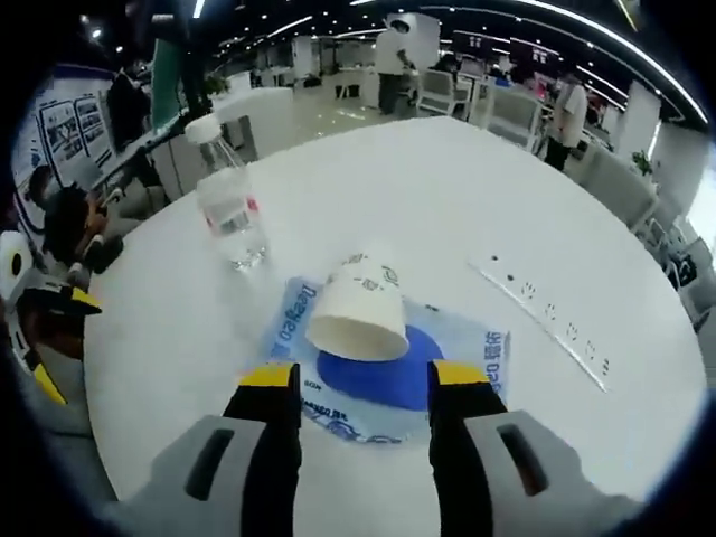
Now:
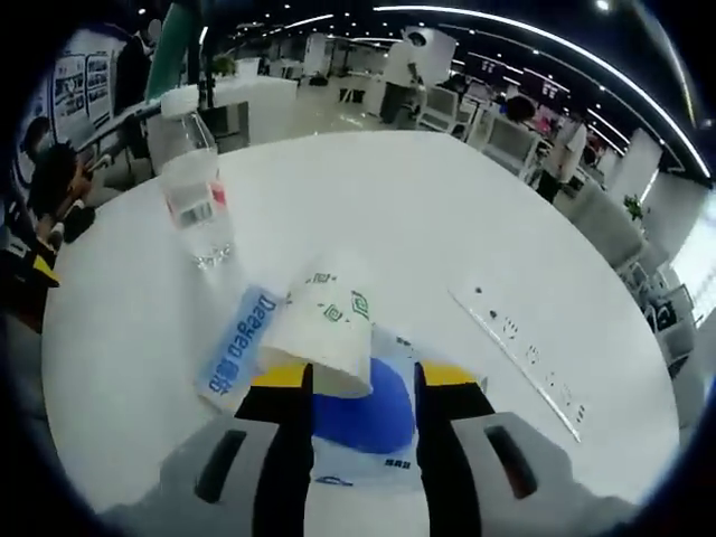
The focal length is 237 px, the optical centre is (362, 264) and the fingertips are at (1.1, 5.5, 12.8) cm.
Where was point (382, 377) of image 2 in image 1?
[415, 341]
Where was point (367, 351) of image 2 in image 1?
[401, 318]
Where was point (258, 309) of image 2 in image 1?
[302, 296]
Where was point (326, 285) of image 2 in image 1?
[360, 265]
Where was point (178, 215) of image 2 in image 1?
[218, 226]
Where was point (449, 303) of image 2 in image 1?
[469, 271]
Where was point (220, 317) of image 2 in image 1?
[266, 309]
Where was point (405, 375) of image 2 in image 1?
[436, 337]
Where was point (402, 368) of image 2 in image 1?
[432, 332]
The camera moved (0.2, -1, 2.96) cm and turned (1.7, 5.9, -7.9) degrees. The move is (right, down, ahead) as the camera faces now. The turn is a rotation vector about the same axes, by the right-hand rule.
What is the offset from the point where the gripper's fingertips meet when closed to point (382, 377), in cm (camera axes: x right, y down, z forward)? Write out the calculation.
In image 1: (415, 341)
Lens distortion: too large to triangulate
Estimated depth ≈ 16.0 cm
Right of the camera ≈ 1.5 cm
Down from the camera ≈ 8.3 cm
From the fingertips = (right, down, depth) - fingertips = (1.5, 8.3, 16.0) - (1.1, 5.5, 12.8) = (0.4, 2.8, 3.2) cm
Between the fingers? no
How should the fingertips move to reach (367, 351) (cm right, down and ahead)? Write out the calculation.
In image 1: (401, 318)
Lens distortion: too large to triangulate
Estimated depth ≈ 12.8 cm
Right of the camera ≈ 0.3 cm
Down from the camera ≈ 4.9 cm
From the fingertips = (right, down, depth) - fingertips = (0.3, 4.9, 12.8) - (1.1, 5.5, 12.8) = (-0.8, -0.6, 0.0) cm
Between the fingers? yes
